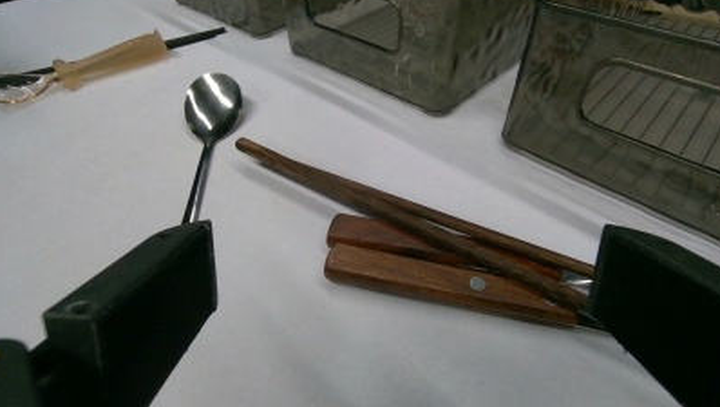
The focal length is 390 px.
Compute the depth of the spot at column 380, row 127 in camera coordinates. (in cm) 23.8 centimetres
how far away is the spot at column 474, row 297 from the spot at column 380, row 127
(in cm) 12.5 centimetres
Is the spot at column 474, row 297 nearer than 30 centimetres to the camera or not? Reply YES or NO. YES
